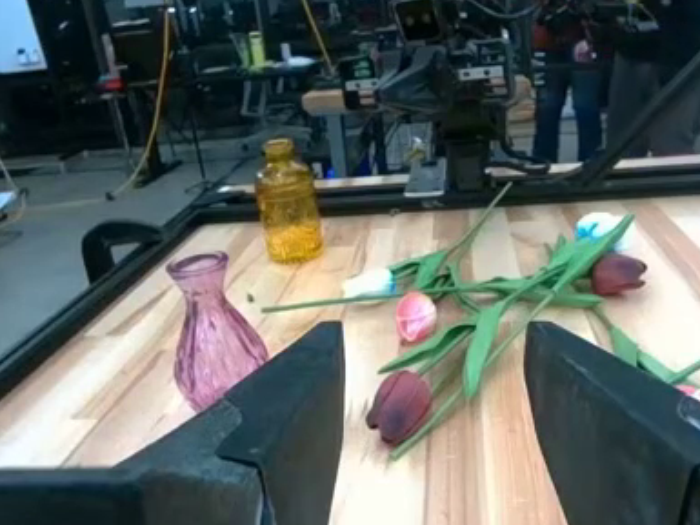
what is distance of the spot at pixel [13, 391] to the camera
It's about 47.2cm away.
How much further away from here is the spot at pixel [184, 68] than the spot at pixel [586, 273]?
It's 391.4cm farther away.
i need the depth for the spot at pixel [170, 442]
Depth: 6.6cm.
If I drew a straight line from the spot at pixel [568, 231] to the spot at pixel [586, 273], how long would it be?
Best guess: 15.5cm.
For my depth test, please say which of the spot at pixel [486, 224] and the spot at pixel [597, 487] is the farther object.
The spot at pixel [486, 224] is the more distant one.
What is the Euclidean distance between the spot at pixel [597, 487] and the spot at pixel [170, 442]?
Straight line: 5.4cm.
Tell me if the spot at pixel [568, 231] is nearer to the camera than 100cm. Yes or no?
yes
